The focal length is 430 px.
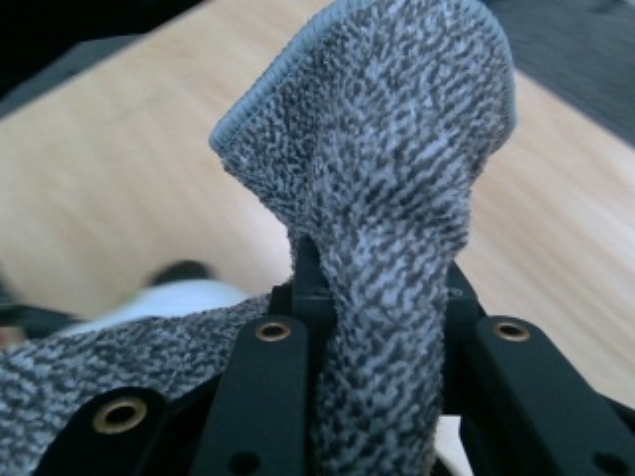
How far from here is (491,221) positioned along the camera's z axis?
0.300 metres

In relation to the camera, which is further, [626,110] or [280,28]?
[626,110]

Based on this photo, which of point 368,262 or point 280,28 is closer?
point 368,262

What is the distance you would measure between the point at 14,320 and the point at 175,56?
28.1 centimetres

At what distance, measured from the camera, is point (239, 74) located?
0.381 m

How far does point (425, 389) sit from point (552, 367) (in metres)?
0.019

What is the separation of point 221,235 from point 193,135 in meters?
0.097

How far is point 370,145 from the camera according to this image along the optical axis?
0.250 feet

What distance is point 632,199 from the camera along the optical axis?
0.298 m

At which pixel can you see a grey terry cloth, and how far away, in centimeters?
(378,149), 7.6 centimeters

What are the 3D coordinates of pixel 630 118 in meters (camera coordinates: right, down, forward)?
(0.821, -0.316, 1.099)

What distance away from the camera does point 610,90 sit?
44.98 inches

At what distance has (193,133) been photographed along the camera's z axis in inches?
14.03

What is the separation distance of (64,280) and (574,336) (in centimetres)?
34.4

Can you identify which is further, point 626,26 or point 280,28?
point 626,26

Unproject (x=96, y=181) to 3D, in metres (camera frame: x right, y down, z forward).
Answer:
(-0.174, -0.045, 0.345)

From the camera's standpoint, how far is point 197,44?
1.319 feet

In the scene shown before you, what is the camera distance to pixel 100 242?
321 millimetres
